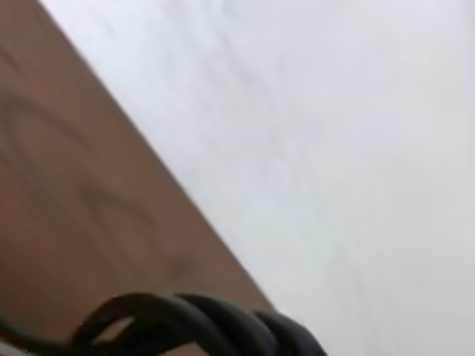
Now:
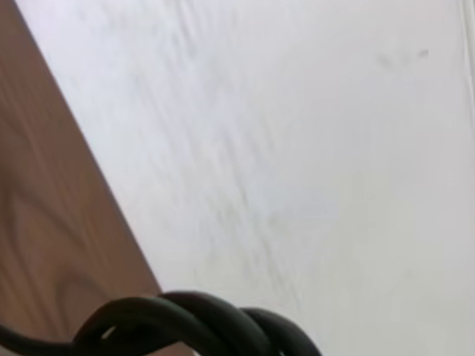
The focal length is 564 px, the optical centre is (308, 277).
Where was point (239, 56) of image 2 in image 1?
out of view
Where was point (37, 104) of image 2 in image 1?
out of view
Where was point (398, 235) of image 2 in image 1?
[371, 8]
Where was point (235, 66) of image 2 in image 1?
out of view
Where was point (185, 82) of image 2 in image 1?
out of view
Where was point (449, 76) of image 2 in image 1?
out of view
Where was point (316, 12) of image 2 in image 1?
out of view
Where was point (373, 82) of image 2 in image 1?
out of view
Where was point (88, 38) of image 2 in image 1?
out of view
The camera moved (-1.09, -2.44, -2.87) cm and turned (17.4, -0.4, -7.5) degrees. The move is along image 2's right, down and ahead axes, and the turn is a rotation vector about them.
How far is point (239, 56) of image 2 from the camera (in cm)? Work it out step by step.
Match in image 1: out of view, so can't triangulate
Estimated depth ≈ 44.2 cm
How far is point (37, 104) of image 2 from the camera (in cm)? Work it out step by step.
Match in image 1: out of view, so can't triangulate
Estimated depth ≈ 47.5 cm
